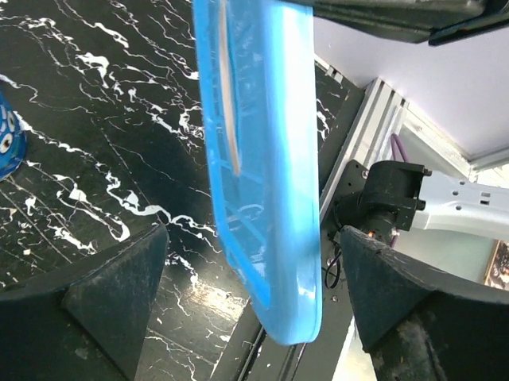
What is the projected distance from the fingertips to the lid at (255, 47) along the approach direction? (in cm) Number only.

5.8

